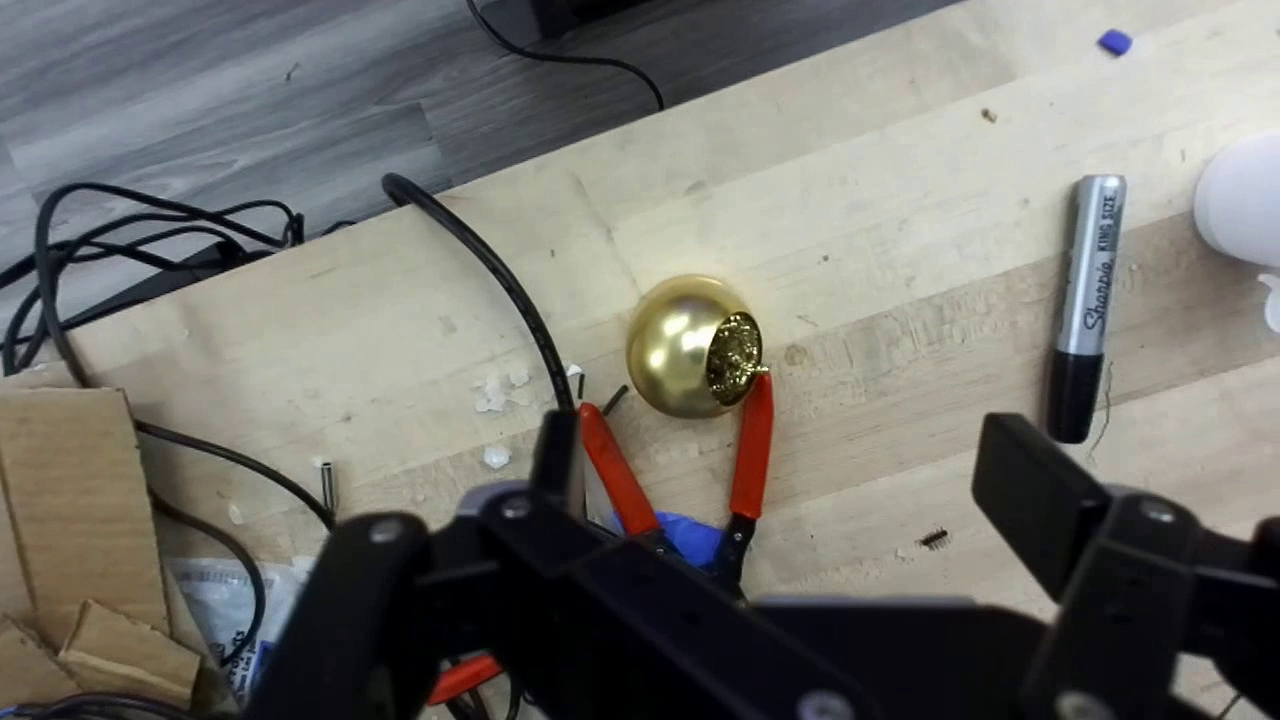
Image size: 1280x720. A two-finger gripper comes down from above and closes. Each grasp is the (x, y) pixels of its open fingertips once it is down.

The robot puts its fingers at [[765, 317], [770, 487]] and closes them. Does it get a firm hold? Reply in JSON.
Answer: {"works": false, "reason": "slips"}

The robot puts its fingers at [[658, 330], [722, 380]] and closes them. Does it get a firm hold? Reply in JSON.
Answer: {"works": false, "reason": "too_narrow"}

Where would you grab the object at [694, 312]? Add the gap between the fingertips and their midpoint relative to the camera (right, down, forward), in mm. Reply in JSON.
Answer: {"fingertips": [[672, 431], [714, 266]], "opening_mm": 85, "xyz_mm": [23, -5, 358]}

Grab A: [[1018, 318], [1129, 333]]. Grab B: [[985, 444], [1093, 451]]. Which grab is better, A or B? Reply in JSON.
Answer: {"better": "A", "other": "slips"}

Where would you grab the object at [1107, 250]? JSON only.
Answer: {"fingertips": [[1036, 309], [1112, 310]]}

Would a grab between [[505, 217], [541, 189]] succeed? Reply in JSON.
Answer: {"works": false, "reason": "misses"}

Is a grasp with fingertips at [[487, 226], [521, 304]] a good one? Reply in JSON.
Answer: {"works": false, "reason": "too_narrow"}

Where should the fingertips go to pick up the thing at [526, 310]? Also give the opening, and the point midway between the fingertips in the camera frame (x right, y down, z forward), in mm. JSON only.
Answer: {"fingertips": [[492, 293], [536, 260]], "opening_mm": 30, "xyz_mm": [-69, -45, 388]}

